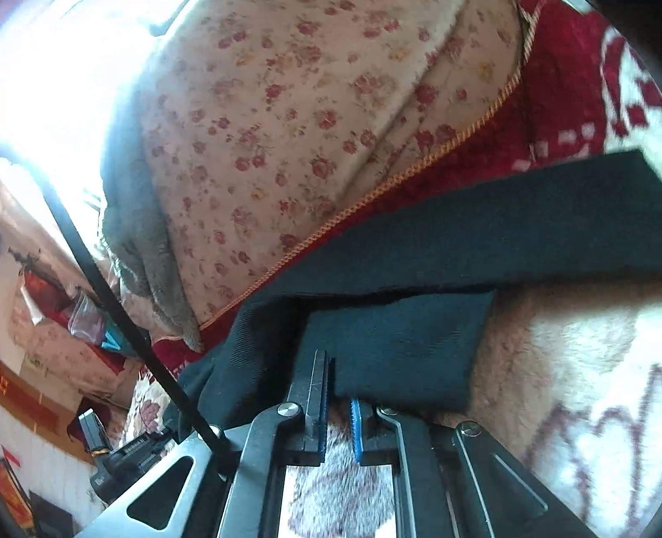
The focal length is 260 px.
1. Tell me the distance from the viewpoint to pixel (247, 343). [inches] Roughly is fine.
Approximately 8 in.
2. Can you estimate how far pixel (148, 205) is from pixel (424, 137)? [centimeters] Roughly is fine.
Approximately 53 cm.
